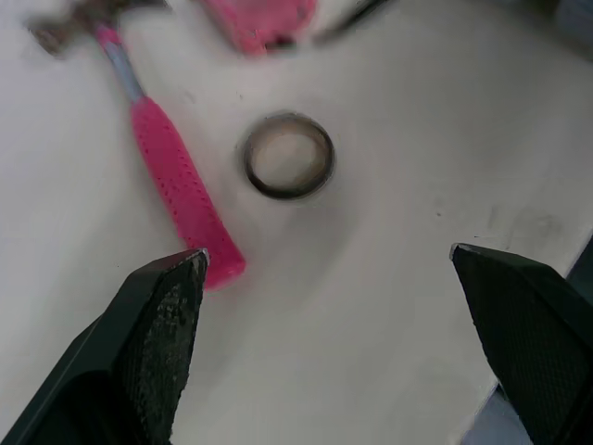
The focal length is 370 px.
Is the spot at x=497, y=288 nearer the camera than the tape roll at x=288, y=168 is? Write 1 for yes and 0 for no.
1

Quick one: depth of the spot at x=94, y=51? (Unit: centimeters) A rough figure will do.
I'd say 18 cm.

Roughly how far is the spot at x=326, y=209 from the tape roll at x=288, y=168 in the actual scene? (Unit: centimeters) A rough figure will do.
They're about 3 cm apart.

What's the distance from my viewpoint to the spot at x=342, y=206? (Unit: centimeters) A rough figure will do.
Estimated at 17 cm.

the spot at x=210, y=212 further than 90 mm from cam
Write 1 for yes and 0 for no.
1

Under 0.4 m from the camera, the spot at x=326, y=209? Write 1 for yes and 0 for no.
1

